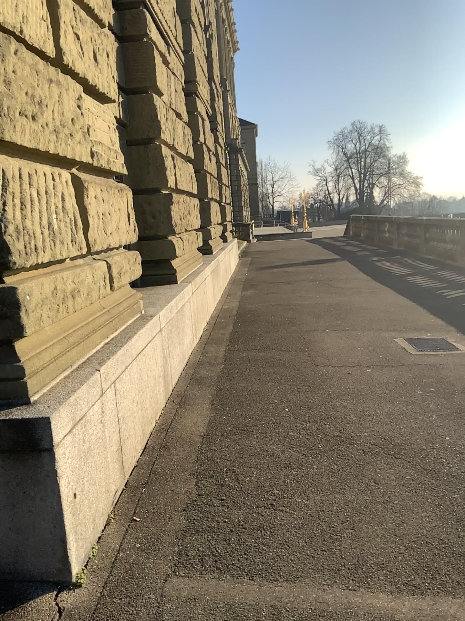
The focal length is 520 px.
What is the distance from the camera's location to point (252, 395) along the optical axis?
13.8 feet

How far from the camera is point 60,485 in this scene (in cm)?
205

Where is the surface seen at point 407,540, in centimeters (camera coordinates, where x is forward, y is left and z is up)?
(231, -78, -106)

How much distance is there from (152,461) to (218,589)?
119 cm

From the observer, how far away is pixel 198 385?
14.9 ft

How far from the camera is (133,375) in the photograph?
10.2 feet

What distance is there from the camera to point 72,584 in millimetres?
2078

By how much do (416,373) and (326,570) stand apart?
273 centimetres

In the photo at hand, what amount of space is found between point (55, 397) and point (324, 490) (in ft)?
4.82

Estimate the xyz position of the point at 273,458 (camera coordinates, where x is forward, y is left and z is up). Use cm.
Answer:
(312, -26, -93)

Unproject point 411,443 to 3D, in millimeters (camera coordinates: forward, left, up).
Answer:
(3213, -1122, -872)

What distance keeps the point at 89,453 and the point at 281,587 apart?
99 centimetres

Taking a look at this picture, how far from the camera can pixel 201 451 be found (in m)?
3.26

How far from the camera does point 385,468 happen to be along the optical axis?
2.93 m

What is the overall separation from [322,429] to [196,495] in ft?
3.64

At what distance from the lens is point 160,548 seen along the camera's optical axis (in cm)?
231

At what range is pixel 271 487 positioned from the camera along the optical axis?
2.79 metres
